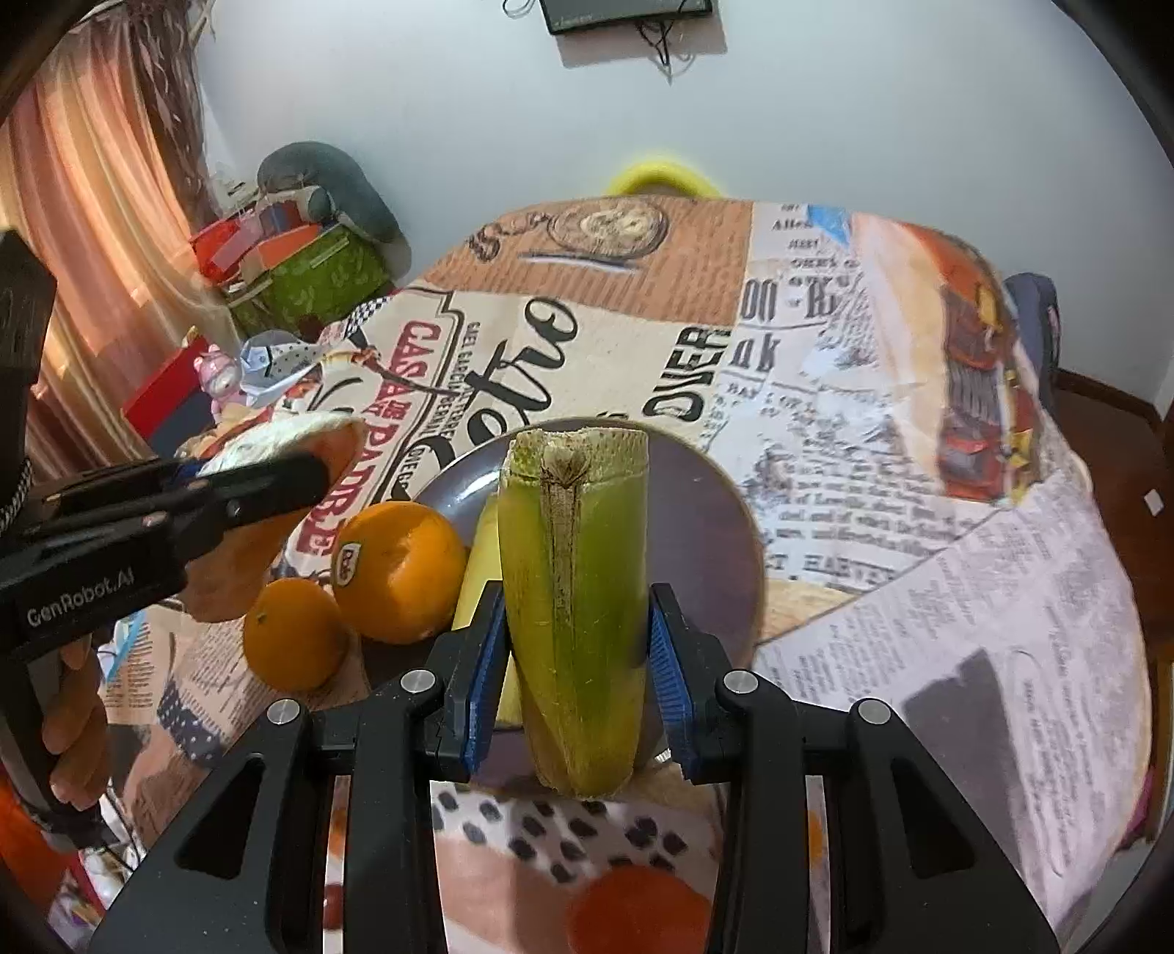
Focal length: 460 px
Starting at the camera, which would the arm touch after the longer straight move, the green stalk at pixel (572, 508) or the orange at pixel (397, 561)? The orange.
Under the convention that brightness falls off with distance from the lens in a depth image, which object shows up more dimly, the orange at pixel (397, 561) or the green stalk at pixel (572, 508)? The orange.
